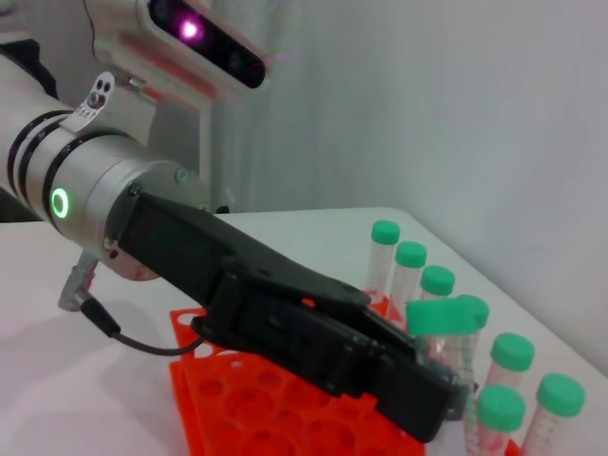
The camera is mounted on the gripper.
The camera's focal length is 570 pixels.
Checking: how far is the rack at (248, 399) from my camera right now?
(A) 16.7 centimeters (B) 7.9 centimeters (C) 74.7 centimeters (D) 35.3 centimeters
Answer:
D
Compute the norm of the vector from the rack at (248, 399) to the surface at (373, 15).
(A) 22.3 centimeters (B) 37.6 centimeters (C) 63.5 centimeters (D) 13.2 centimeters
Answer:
C
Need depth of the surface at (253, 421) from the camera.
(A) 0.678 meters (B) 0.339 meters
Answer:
B
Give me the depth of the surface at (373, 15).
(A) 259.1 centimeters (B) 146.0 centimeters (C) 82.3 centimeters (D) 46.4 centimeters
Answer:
C
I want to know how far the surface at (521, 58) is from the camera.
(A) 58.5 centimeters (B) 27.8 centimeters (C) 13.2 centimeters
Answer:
A
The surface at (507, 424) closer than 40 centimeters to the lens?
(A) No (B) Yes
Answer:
B
